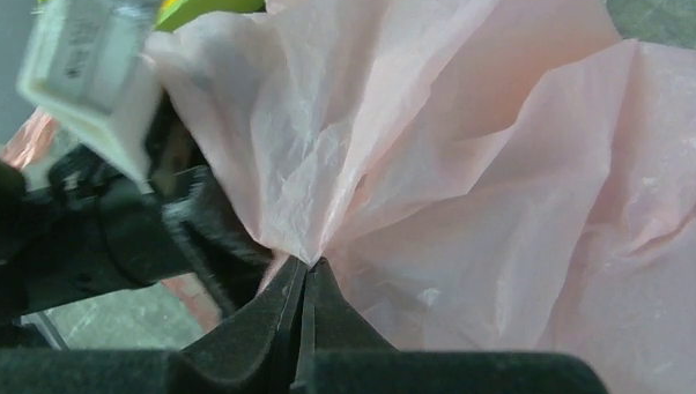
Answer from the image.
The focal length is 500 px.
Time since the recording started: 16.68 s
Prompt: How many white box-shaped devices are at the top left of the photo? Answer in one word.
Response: One

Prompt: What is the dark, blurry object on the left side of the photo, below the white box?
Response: A black mechanical device, possibly another robot arm

Prompt: What distance is there between the spot at pixel (665, 207) and the spot @ (545, 160)? No need to be exact.
Response: 0.06 m

Prompt: I want to know how far the spot at pixel (665, 207) is from the camera. No need to be exact.
Response: The depth is 0.20 m.

Prompt: Is the spot @ (545, 160) located more distant from the camera compared to the spot at pixel (168, 269)? Yes or no?
Response: No

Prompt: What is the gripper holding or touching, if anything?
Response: A thin pink plastic sheet or bag

Prompt: Is the spot at pixel (178, 307) more in the foreground than the spot at pixel (249, 185)? Yes or no?
Response: No

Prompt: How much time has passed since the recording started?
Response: 16.68 seconds have passed since the recording started.

